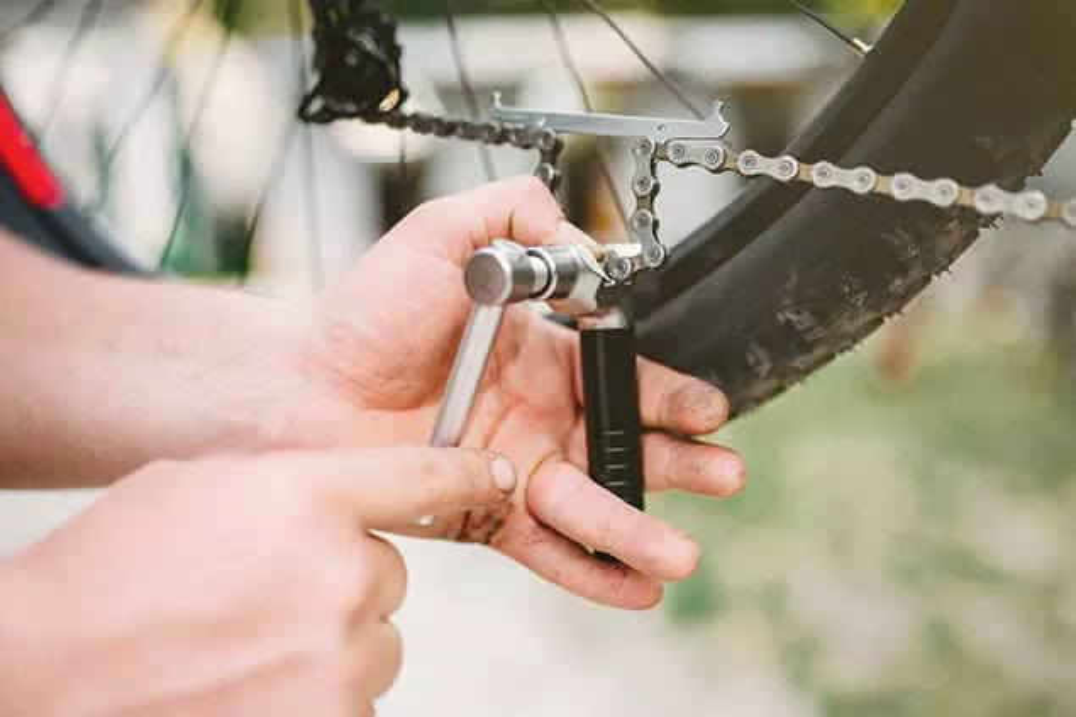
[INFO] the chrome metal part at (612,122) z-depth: 26.4 inches.
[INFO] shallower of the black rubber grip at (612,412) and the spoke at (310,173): The black rubber grip.
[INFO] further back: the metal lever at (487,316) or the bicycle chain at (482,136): The bicycle chain.
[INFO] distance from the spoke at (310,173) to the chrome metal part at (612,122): 14.0 inches.
